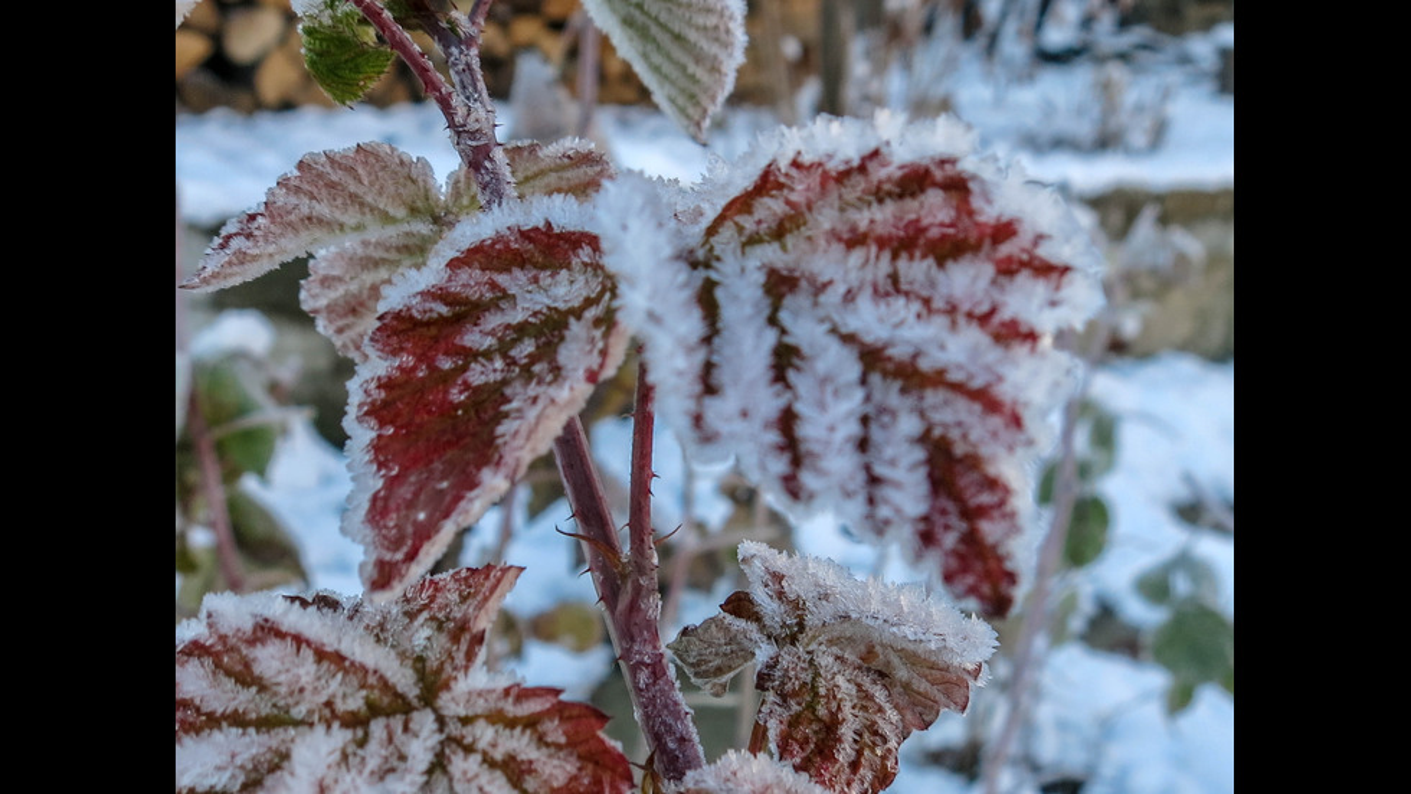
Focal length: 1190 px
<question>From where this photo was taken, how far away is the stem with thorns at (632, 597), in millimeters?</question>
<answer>150 mm</answer>
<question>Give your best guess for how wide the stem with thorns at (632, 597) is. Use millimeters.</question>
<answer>7 mm</answer>
